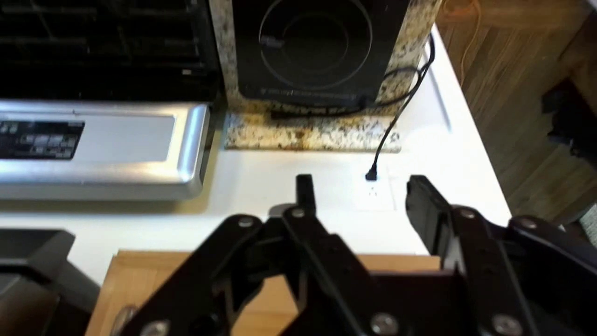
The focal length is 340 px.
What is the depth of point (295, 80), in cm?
69.3
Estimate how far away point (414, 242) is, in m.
0.687
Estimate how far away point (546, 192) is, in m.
2.668
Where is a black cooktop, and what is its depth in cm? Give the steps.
Pixel: (315, 43)
Opposite edges: (237, 52), (391, 52)
Size in pixels = 391 - 237 = 154 px
True size ≈ 29.0 cm
Distance from the camera = focal length · true size / size in pixels = 340 · 29.0 / 154 = 64.0 cm
